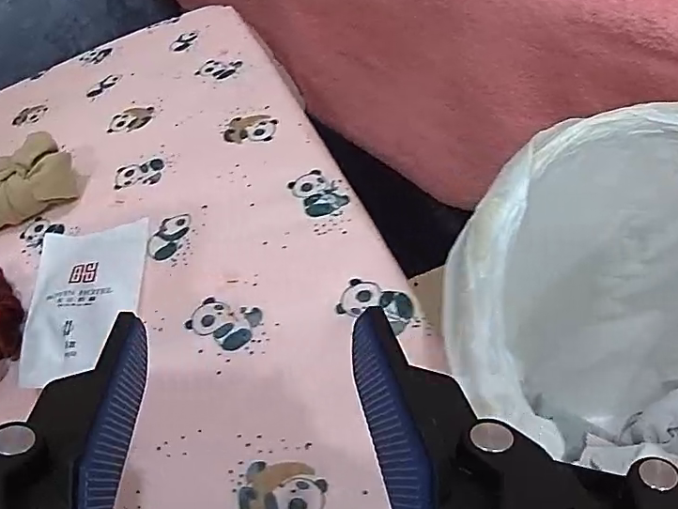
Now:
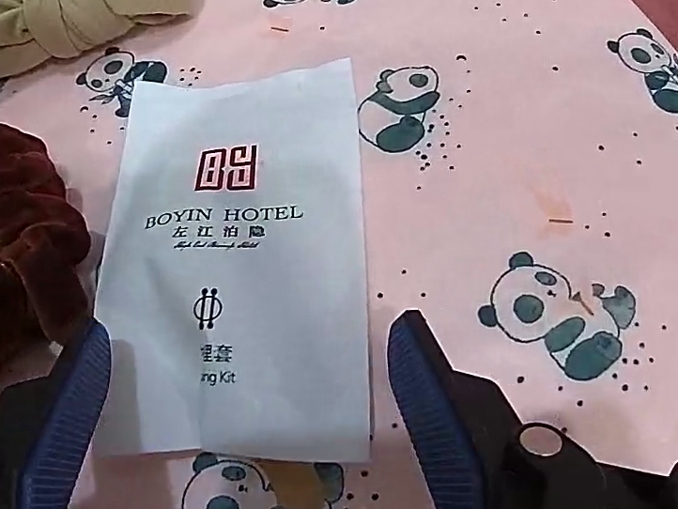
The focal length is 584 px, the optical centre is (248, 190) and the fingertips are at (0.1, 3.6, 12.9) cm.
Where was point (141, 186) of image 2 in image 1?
[46, 283]
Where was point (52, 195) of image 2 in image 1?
[4, 290]
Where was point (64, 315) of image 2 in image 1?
[10, 342]
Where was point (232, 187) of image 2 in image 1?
[84, 281]
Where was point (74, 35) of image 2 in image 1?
[16, 211]
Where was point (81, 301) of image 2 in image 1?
[18, 337]
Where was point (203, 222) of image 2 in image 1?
[69, 296]
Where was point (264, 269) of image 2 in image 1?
[93, 315]
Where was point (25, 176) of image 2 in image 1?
out of view
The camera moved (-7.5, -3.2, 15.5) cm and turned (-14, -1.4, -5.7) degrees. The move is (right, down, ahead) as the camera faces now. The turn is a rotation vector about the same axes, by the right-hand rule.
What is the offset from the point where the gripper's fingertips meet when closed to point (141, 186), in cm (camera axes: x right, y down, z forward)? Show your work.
Match in image 1: (46, 283)
Lens distortion: too large to triangulate
Depth ≈ 15.1 cm
Right of the camera = (x - centre x) * depth / focal length = (141 - 248) * 15.1 / 584 = -2.8 cm
Down from the camera = (y - centre y) * depth / focal length = (186 - 190) * 15.1 / 584 = -0.1 cm
Offset = (right, down, depth) - fingertips = (-2.8, -0.1, 15.1) - (0.1, 3.6, 12.9) = (-2.9, -3.7, 2.2) cm
Between the fingers? no
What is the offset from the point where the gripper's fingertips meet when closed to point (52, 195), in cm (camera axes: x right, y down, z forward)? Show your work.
Match in image 1: (4, 290)
Lens distortion: too large to triangulate
Depth ≈ 14.6 cm
Right of the camera ≈ -5.1 cm
Down from the camera ≈ 0.1 cm
Offset = (right, down, depth) - fingertips = (-5.1, 0.1, 14.6) - (0.1, 3.6, 12.9) = (-5.2, -3.5, 1.7) cm
Between the fingers? no
